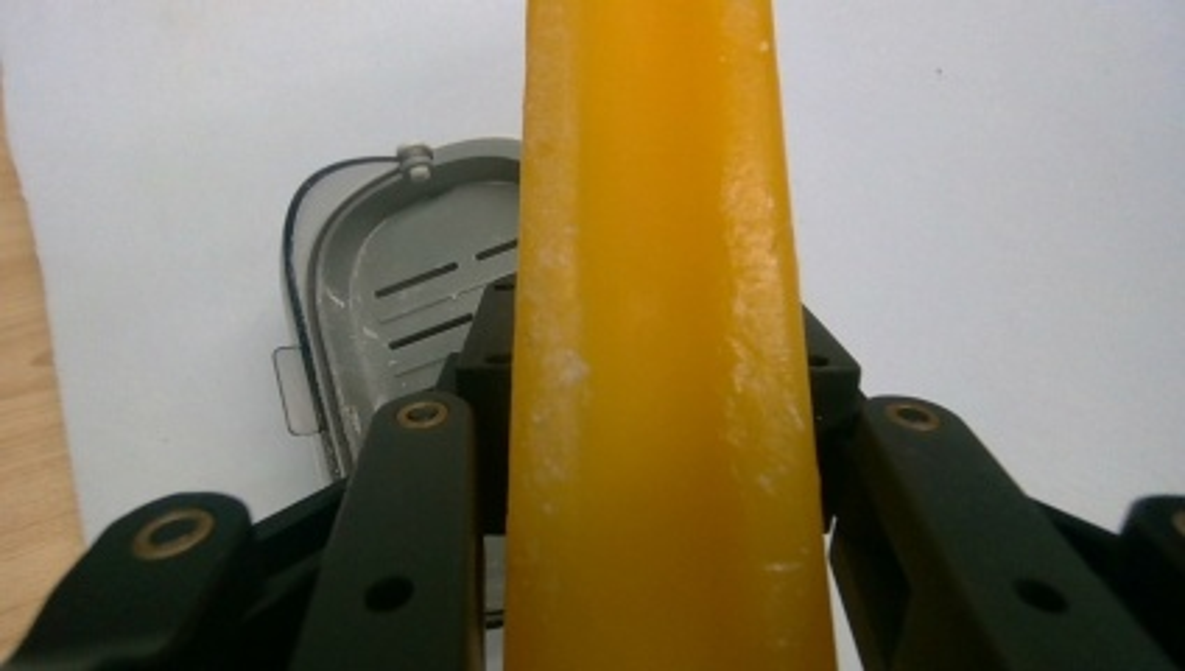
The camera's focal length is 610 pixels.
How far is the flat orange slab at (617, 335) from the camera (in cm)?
7.6
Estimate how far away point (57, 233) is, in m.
0.193
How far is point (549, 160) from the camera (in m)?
0.081
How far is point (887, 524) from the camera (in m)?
0.067
